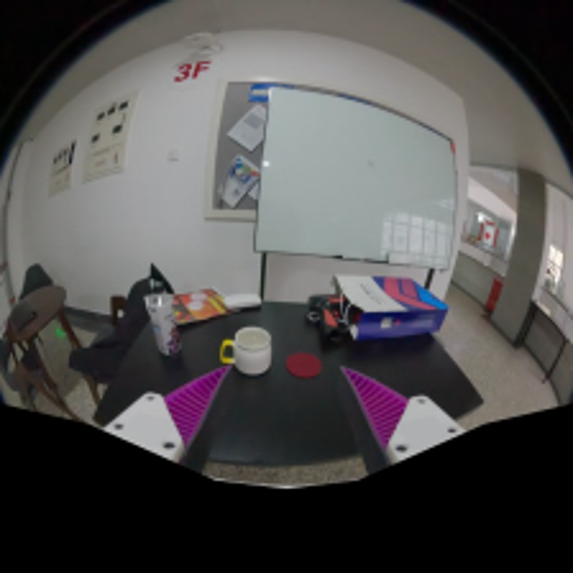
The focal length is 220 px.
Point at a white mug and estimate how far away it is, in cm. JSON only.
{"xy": [254, 338], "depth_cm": 52.2}
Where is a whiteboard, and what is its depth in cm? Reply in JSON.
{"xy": [344, 177], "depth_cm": 97.3}
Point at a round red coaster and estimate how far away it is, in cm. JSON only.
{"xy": [300, 364], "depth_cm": 53.9}
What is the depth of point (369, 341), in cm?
65.8
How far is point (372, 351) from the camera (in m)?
0.609
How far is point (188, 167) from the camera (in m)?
1.227
